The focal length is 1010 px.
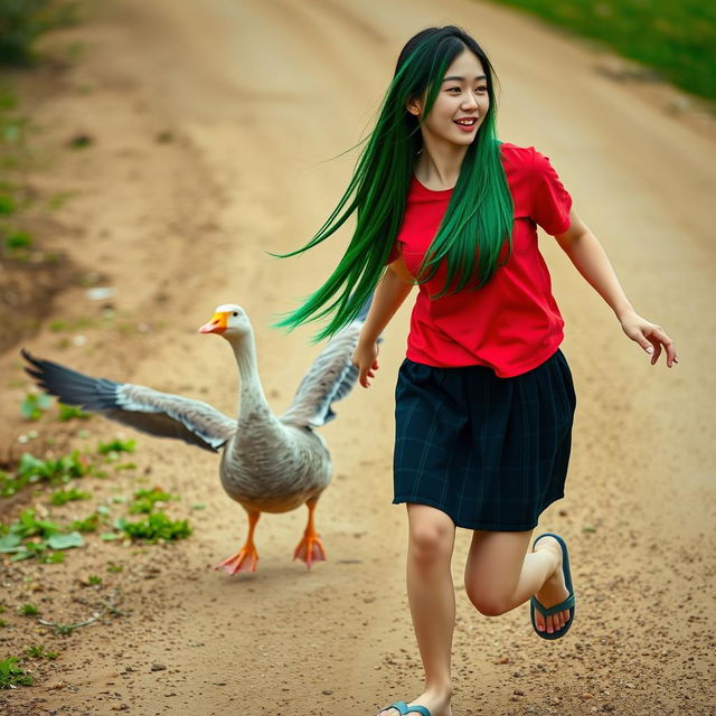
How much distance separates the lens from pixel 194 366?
24.9 feet

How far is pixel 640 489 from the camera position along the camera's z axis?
18.9 feet

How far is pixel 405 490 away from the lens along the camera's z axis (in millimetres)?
3400

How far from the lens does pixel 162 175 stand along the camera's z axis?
1180 centimetres

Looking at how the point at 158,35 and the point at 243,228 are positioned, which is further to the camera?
the point at 158,35

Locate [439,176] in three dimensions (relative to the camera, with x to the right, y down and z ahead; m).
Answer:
(0.28, -0.63, 3.49)

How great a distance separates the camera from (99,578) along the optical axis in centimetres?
524

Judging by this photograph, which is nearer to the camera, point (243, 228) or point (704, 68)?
point (243, 228)

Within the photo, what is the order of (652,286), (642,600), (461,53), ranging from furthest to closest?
(652,286), (642,600), (461,53)

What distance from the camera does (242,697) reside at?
4.18 metres

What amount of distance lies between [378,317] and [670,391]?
373 centimetres

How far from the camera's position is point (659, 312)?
7988 millimetres

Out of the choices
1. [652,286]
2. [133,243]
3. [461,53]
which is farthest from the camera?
[133,243]

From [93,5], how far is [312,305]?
17272 millimetres

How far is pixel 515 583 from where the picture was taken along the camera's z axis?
11.4ft

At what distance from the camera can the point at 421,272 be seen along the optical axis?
3.37 meters

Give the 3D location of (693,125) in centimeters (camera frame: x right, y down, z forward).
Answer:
(424, -294, 1273)

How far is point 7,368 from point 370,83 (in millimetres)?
7935

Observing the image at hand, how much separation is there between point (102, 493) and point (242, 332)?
1.76 m

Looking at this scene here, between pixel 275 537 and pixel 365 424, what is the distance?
4.13ft

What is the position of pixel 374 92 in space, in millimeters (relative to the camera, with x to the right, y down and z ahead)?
(222, -3633, 13758)

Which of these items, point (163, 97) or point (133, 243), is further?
point (163, 97)

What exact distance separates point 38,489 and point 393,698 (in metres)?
3.01
